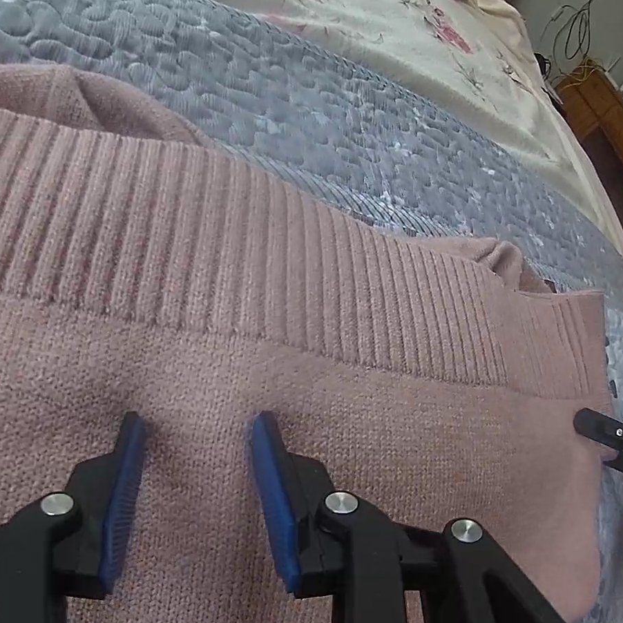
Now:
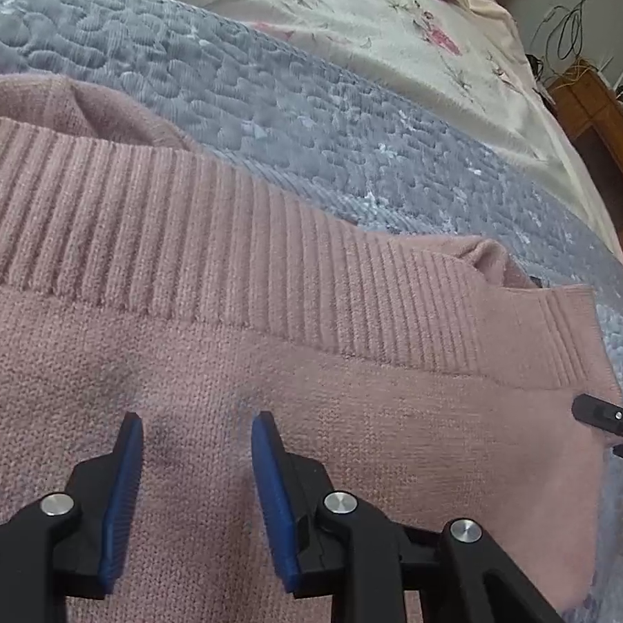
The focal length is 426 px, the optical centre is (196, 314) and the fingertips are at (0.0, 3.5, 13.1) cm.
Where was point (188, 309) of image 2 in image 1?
[199, 319]
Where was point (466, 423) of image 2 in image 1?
[486, 435]
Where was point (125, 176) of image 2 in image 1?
[132, 172]
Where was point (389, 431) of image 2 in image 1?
[410, 446]
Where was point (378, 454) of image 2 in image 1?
[399, 470]
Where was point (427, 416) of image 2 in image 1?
[448, 428]
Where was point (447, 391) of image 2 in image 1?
[467, 402]
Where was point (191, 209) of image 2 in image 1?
[203, 209]
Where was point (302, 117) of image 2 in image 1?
[315, 112]
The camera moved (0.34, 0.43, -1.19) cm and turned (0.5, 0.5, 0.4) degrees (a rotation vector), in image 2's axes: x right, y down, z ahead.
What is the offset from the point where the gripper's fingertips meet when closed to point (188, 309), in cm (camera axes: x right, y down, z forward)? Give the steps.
Match in image 1: (199, 319)
Lens distortion: small
Without the rotation = (199, 319) rotated by (-0.5, -0.5, -0.4) degrees = (195, 323)
Disparity in y = 323 - 309 = 14 px
Pixels from centre = 323 - 314 = 9 px
Depth = (focal length * move down - pixels from centre * move ahead) / disparity = (426 * 0.43 - 9 * (-1.19)) / 14 = (183.18 - (-10.71)) / 14 = 193.89 / 14 = 13.8 cm
Right of the camera = (x - centre x) * depth / focal length = (188 - 196) * 13.8 / 426 = -0.3 cm
Down from the camera = (y - centre y) * depth / focal length = (309 - 314) * 13.8 / 426 = -0.2 cm
Offset = (right, down, depth) - fingertips = (-0.3, -0.2, 13.8) - (0.0, 3.5, 13.1) = (-0.3, -3.7, 0.7) cm
Between the fingers? no
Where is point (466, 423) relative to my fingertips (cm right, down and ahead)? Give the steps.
Match in image 1: (486, 435)
Lens distortion: too large to triangulate
Depth by eye: about 17.2 cm
Right of the camera: about 13.1 cm
Down from the camera: about 5.3 cm
Offset = (right, down, depth) - fingertips = (13.1, 5.3, 17.2) - (0.0, 3.5, 13.1) = (13.1, 1.8, 4.1) cm
Between the fingers? no
